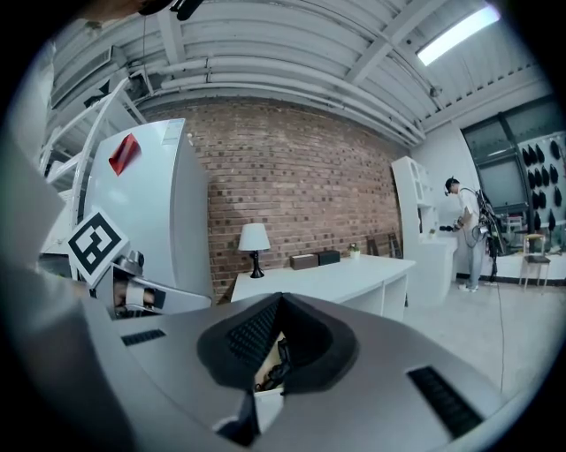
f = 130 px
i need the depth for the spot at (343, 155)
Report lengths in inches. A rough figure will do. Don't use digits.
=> fifty-two inches
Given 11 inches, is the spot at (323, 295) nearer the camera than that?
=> no
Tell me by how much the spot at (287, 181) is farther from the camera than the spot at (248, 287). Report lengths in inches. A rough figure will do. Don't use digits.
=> seventeen inches
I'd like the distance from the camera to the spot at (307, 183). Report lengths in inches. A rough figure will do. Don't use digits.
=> forty-six inches
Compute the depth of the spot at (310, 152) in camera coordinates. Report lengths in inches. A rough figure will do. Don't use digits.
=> forty-seven inches
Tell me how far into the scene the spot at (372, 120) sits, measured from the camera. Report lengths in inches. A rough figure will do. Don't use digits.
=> fifty-four inches
